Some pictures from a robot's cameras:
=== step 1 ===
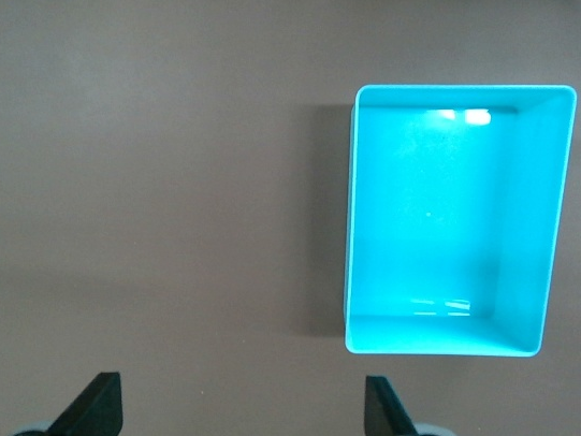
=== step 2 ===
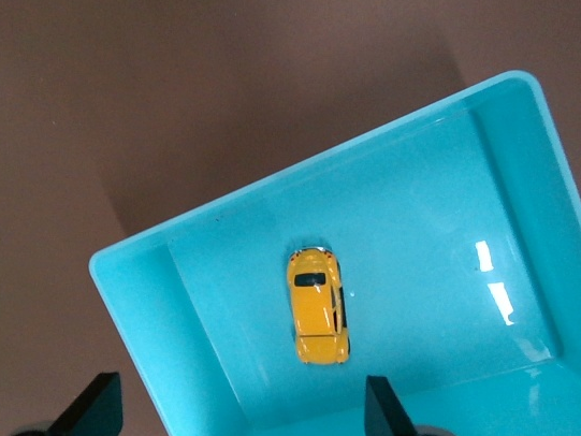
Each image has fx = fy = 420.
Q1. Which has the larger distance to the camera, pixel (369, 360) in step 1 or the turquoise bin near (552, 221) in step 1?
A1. Pixel (369, 360) in step 1.

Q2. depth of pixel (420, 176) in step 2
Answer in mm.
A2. 345mm.

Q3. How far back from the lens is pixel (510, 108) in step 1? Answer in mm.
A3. 560mm.

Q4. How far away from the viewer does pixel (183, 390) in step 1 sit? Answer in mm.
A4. 634mm.

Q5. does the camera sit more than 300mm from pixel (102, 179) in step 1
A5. Yes.

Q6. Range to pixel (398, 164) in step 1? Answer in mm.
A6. 577mm.

